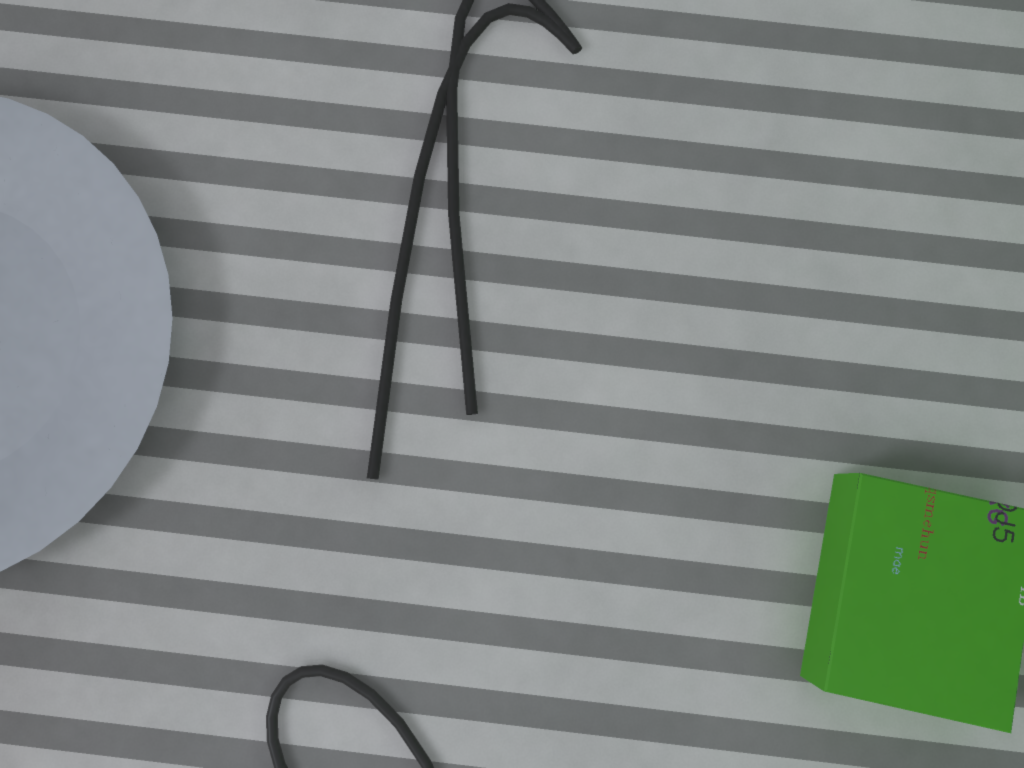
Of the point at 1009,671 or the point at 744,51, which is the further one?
the point at 744,51

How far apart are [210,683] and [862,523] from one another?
0.888 ft

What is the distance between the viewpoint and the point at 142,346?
0.34 m

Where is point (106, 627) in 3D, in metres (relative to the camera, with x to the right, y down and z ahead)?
(-0.169, 0.101, 0.346)

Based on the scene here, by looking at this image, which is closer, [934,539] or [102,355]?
[934,539]

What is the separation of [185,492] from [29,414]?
0.243 ft

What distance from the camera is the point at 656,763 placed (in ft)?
1.11

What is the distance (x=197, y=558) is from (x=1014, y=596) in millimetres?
327

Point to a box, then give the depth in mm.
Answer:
[919,601], 319 mm

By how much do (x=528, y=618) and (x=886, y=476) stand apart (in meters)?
0.16

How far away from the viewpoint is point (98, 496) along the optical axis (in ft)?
1.09

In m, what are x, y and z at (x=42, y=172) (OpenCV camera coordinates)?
(-0.202, -0.091, 0.357)

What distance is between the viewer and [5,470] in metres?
0.35

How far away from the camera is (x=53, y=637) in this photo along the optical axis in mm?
345

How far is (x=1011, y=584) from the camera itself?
32.0 centimetres

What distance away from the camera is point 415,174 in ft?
1.20

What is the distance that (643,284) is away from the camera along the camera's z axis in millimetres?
364

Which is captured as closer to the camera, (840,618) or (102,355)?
(840,618)
